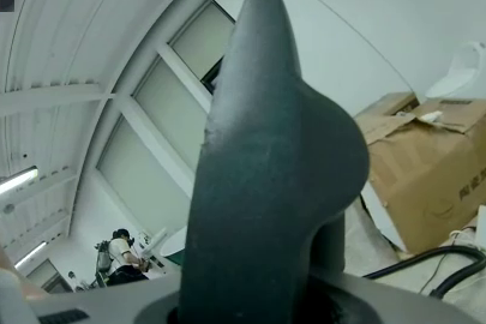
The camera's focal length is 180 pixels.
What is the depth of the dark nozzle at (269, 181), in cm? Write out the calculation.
True span ~ 5.5 cm
Edge pixels: (199, 165), (352, 200)
Span in the image = sqrt((352 - 199)**2 + (200 - 165)**2) = 157 px
Depth = focal length * true span / span in the image = 180 * 5.5 / 157 = 6.3 cm
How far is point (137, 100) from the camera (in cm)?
214.1
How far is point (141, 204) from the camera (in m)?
2.719
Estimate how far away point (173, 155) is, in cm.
221.6
